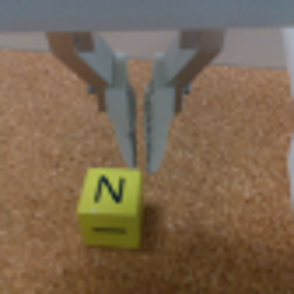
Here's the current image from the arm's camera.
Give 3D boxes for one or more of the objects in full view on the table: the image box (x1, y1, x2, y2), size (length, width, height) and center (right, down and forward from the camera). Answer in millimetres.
- yellow letter cube: [77, 168, 144, 248], [36, 35, 36], [-21, 38, 228] mm

